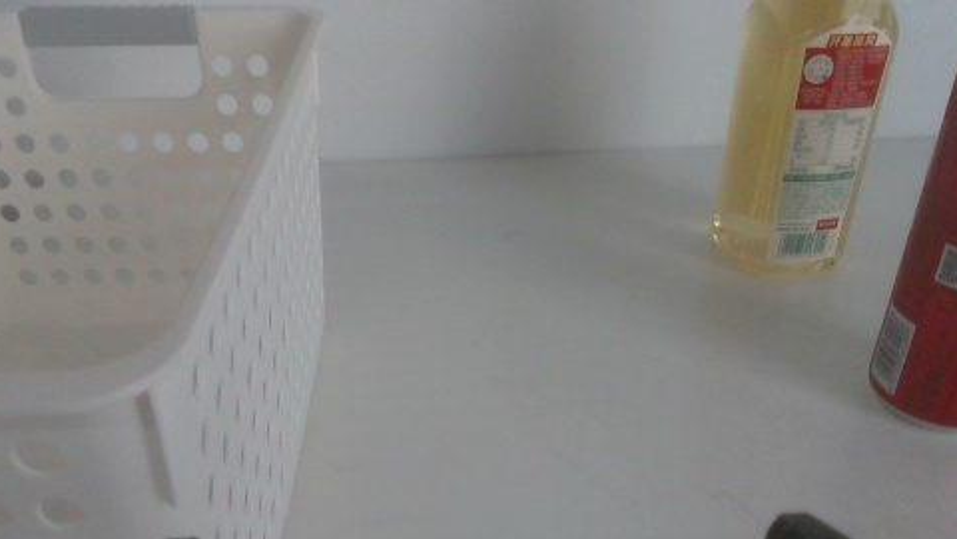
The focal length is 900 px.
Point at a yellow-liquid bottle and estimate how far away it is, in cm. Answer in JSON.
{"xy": [818, 40], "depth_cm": 39.5}
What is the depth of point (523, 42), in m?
0.570
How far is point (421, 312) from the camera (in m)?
0.446
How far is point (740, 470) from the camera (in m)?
0.347
